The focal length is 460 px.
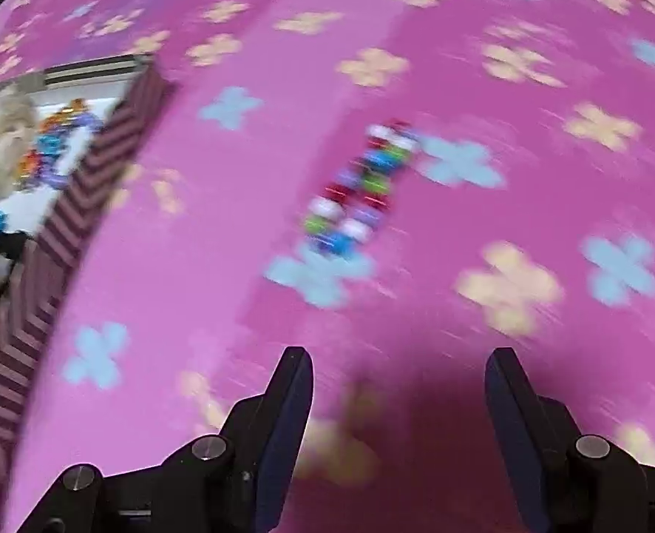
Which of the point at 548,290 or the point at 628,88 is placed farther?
the point at 628,88

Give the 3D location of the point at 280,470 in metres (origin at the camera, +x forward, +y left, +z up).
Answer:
(0.084, 0.010, -0.040)

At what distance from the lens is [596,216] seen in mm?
191

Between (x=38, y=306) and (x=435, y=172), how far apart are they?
0.710 ft

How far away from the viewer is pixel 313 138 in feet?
0.802

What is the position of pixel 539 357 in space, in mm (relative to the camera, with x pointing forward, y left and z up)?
(166, -84, -37)

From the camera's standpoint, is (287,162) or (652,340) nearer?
(652,340)

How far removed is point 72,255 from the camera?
22.5cm

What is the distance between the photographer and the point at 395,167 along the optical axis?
0.223 m

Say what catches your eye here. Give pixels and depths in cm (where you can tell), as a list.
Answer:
- pink floral cloth (535, 29): 27.1 cm
- multicoloured bead string (362, 185)

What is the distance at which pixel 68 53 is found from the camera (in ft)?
1.219

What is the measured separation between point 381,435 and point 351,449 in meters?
0.012

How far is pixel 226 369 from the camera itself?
0.188 m

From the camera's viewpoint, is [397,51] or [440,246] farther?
[397,51]

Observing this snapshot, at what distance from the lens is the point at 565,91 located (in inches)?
9.27

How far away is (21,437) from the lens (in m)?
0.185

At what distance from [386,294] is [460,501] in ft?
0.296

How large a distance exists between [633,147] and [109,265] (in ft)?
0.971
